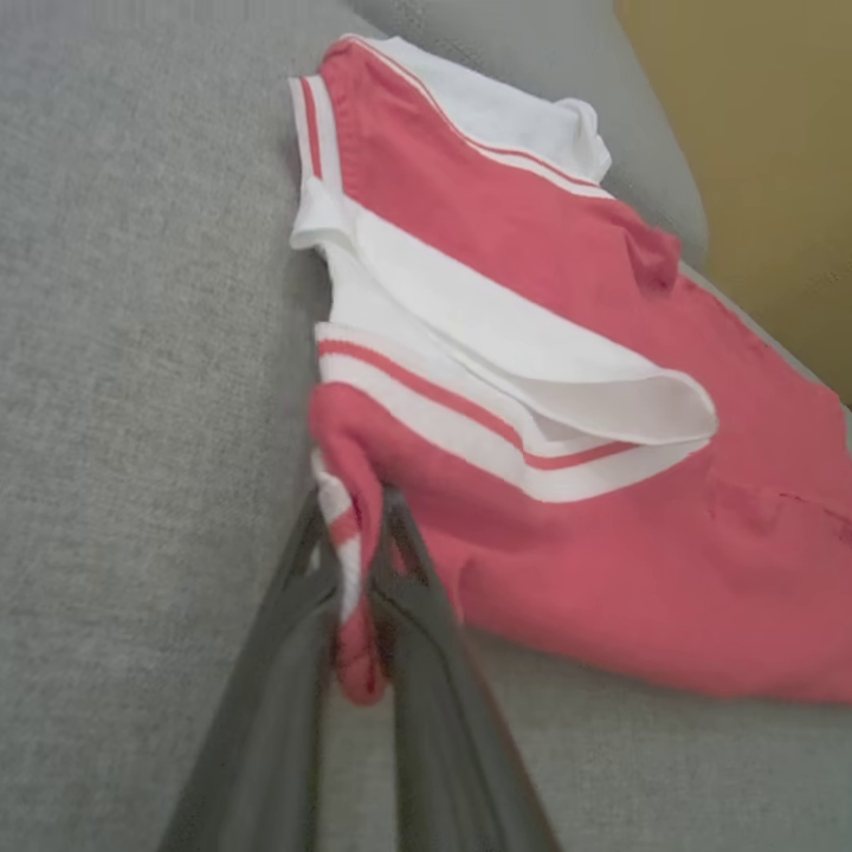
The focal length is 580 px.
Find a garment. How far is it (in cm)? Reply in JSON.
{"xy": [660, 528], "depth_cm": 17.8}
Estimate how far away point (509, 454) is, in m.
0.131
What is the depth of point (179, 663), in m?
0.100
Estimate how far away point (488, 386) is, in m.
0.147
